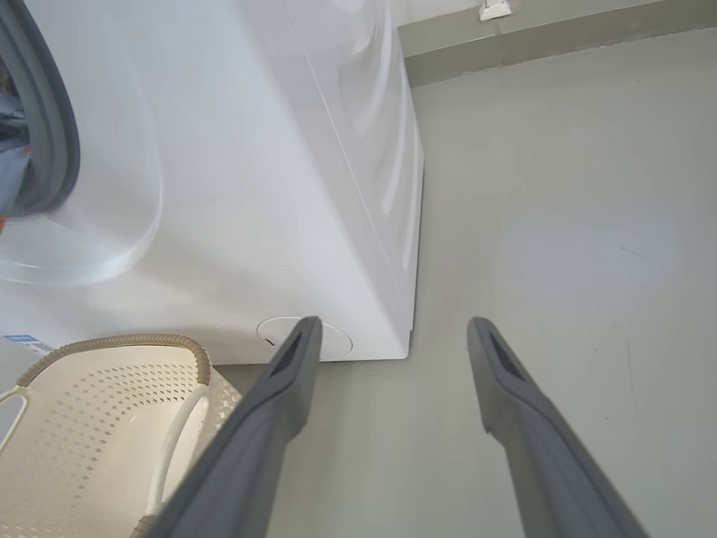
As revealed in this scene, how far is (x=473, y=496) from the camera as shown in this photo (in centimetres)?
33.3

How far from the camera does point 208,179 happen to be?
0.246m

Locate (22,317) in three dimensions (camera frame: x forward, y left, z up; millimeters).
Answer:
(464, 416, -60)

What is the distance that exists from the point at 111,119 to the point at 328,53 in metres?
0.151

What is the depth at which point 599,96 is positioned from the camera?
63.7cm

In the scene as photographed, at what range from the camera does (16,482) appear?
1.369ft

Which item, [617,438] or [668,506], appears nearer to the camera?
[668,506]

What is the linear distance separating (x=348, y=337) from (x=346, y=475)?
0.145 m

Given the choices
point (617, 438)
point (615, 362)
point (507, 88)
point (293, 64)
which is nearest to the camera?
point (293, 64)

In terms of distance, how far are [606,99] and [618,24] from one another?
223mm

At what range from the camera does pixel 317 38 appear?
0.791 feet

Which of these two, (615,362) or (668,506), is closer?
(668,506)

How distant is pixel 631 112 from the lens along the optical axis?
58.4 centimetres

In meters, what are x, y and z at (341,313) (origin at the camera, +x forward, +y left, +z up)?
(0.365, 0.015, -0.044)

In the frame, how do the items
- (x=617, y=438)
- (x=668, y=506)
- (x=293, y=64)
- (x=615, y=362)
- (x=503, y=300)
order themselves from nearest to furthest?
(x=293, y=64) < (x=668, y=506) < (x=617, y=438) < (x=615, y=362) < (x=503, y=300)

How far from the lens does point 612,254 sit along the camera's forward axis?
437 mm

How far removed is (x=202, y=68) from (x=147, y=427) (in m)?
0.514

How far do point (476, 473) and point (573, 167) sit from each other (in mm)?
473

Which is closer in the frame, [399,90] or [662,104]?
[399,90]

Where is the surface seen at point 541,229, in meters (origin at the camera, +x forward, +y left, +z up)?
(0.501, -0.261, 0.056)

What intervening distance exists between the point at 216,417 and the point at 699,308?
0.513 meters

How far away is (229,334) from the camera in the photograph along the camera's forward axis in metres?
0.433

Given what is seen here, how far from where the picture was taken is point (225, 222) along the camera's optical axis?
278 mm
